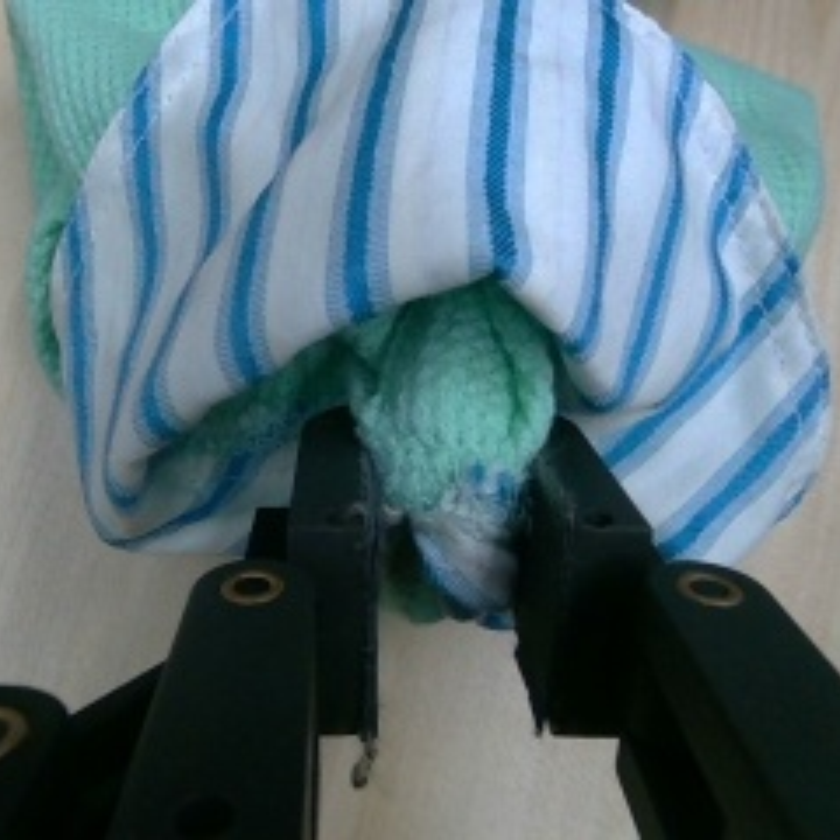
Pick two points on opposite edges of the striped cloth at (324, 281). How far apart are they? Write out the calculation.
Real span ≈ 9.2 cm
Opposite edges: (54, 281), (799, 281)
Span in pixels = 799 - 54 = 745 px
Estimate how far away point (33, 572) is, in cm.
14.1
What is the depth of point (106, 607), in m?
0.140
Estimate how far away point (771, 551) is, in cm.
15.3
